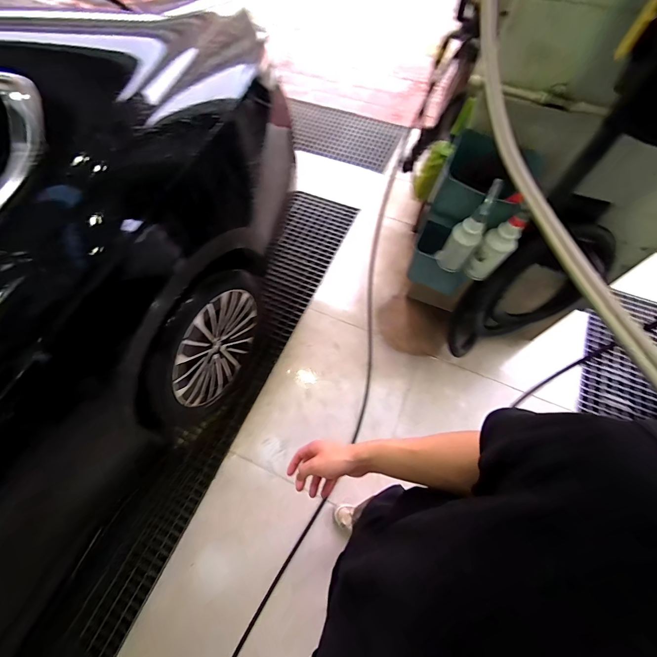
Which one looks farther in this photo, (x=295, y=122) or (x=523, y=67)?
(x=295, y=122)

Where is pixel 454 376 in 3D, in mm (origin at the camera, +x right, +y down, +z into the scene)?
(590, 223, 1471)

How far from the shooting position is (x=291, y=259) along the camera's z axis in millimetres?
1795

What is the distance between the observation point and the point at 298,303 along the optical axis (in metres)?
1.68

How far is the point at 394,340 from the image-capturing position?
168.3 centimetres

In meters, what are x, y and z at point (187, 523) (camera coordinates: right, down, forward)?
(-0.562, 0.778, 1.254)

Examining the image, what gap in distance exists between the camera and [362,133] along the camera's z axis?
89.74 inches

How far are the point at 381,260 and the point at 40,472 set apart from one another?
164.0 centimetres

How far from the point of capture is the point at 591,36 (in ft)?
2.11

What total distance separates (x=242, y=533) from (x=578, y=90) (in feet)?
5.71

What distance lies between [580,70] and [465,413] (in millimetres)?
1194

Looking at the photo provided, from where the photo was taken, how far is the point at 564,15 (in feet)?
2.17

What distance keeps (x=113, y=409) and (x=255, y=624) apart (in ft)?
3.21

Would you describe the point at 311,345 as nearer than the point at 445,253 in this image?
No

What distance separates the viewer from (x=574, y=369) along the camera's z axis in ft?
4.13

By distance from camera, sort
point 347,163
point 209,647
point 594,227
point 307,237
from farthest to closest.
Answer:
point 347,163 > point 307,237 > point 209,647 > point 594,227

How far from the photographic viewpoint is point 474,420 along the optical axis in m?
1.40

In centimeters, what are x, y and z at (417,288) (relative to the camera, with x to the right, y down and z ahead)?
(45.5, -20.4, 161.6)

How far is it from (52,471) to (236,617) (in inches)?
33.14

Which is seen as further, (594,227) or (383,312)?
(383,312)

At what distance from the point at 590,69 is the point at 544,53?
137mm

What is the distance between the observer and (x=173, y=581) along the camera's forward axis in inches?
46.52

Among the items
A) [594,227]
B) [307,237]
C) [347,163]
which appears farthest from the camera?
[347,163]
